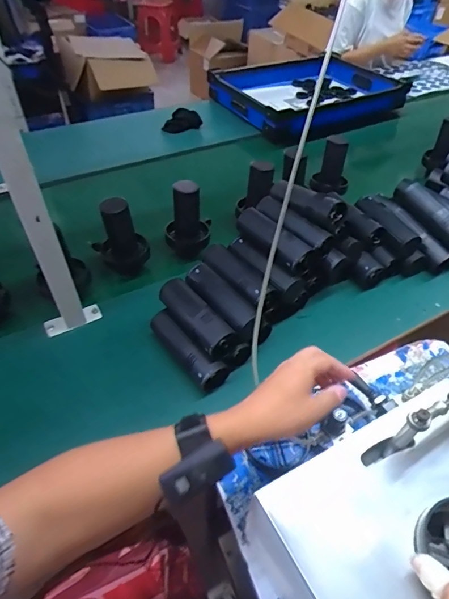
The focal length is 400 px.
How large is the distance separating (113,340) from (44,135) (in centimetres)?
89.5

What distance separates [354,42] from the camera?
1814mm

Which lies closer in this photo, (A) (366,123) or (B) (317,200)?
(B) (317,200)

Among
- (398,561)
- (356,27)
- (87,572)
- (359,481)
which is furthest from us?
(356,27)

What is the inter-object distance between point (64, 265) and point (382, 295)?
0.65 metres

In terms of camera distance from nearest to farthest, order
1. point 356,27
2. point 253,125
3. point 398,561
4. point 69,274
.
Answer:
point 398,561
point 69,274
point 253,125
point 356,27

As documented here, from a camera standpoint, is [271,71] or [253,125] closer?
[253,125]

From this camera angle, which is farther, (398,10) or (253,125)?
(398,10)

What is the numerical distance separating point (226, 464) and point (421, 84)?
1.97m

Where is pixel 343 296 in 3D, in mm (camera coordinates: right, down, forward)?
(250, -7, 841)

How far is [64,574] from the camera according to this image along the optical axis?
0.65 metres

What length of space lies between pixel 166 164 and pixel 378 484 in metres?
1.03

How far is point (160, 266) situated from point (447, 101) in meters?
1.59

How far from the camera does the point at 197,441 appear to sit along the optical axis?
41.5 cm

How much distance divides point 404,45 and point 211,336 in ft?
6.20

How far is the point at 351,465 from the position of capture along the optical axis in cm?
45.1

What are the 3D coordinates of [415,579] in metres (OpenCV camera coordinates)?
(0.178, 0.261, 0.373)

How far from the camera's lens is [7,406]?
771 millimetres

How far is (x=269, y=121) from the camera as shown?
4.293 ft

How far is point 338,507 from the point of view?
16.74 inches

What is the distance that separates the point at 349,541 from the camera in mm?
404

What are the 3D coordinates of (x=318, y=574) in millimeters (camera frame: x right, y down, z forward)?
(91, 266, 387)

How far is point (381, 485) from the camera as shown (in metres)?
0.44
